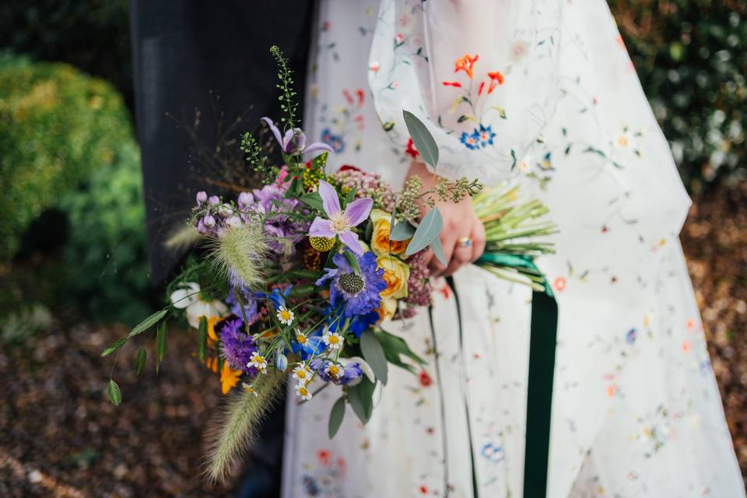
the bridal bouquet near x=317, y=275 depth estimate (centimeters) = 82.7
